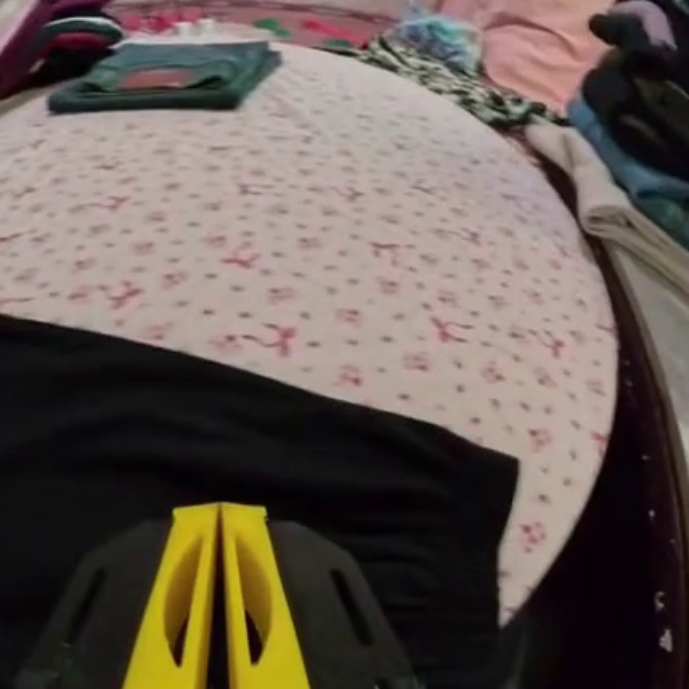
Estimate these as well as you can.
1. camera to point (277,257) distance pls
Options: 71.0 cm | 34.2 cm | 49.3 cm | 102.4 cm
34.2 cm
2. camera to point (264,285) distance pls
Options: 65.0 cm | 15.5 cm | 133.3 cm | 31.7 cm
31.7 cm
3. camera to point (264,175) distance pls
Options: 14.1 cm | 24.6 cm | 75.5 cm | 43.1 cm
43.1 cm
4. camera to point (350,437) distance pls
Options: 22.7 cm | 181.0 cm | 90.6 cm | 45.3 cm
22.7 cm
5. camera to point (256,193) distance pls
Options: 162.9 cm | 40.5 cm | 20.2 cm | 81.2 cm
40.5 cm
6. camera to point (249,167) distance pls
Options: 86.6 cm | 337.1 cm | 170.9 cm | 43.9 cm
43.9 cm
